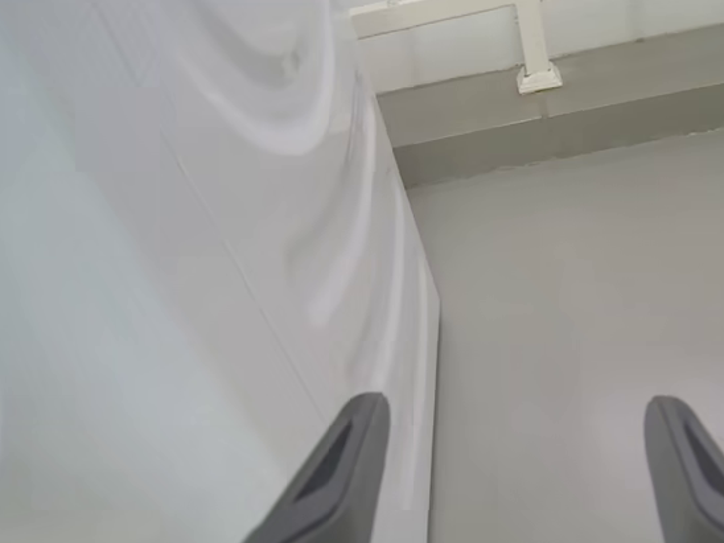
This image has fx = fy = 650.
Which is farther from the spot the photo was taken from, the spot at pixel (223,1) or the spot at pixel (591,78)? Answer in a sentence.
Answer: Of the spot at pixel (223,1) and the spot at pixel (591,78), the one sitting further away is the spot at pixel (591,78).
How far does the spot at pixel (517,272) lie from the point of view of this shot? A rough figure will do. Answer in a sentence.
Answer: Measured from the camera, the spot at pixel (517,272) is 84 cm away.
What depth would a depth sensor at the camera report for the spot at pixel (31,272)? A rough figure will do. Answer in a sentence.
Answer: The camera is separated from the spot at pixel (31,272) by 27 cm.
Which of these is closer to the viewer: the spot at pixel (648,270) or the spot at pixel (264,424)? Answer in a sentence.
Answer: Comparing how far the spot at pixel (648,270) and the spot at pixel (264,424) are from the camera, the nearer is the spot at pixel (264,424).
